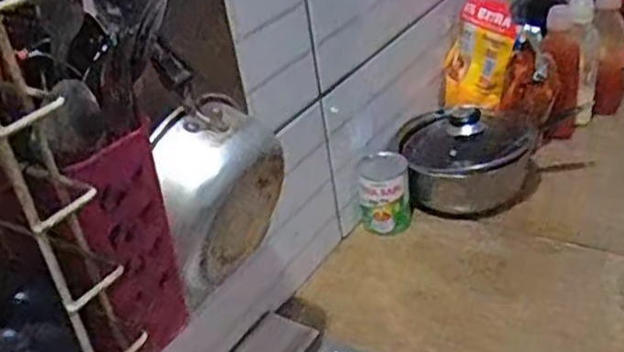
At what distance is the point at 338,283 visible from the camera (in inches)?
38.56

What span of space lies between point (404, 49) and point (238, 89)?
1.838 feet

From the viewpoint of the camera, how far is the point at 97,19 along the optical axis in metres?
0.415

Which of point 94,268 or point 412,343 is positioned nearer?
point 94,268

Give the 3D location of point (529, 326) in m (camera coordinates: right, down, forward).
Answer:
(0.269, 0.187, 0.856)

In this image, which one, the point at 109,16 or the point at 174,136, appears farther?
the point at 174,136

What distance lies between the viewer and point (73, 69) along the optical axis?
0.406 meters

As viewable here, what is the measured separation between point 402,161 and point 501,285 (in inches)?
9.25

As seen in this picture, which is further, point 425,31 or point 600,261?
point 425,31

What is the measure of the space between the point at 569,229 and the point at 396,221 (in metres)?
0.252

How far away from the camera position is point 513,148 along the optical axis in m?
1.066

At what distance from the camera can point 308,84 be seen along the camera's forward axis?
3.122 feet

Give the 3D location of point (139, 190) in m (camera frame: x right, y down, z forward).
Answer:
(-0.101, 0.009, 0.419)

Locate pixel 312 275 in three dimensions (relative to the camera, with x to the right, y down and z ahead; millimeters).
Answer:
(0, 140, 991)

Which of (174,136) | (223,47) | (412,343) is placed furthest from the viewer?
(412,343)

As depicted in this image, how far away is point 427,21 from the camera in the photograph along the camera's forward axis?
119.9 cm

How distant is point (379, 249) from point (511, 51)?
0.415 meters

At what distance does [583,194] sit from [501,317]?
30.3cm

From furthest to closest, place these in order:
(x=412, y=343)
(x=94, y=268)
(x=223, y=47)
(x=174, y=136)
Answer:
1. (x=412, y=343)
2. (x=223, y=47)
3. (x=174, y=136)
4. (x=94, y=268)

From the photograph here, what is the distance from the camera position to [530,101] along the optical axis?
114.3 cm

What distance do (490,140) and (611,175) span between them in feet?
0.729

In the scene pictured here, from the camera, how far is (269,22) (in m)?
0.887

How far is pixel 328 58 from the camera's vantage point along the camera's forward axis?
1324 millimetres
